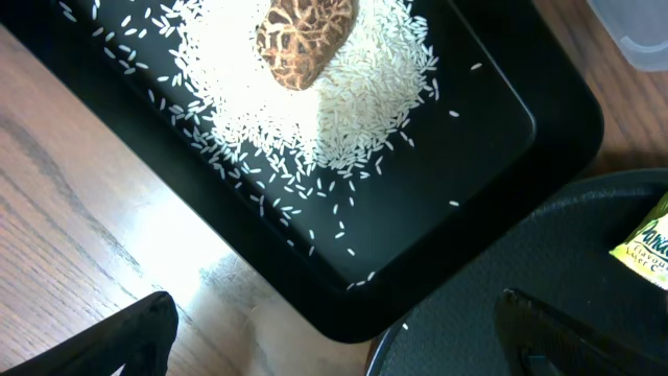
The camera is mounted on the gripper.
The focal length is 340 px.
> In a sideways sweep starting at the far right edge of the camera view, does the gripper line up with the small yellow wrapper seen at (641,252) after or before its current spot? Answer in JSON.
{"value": "before"}
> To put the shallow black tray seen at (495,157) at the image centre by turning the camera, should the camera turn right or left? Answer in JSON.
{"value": "right"}
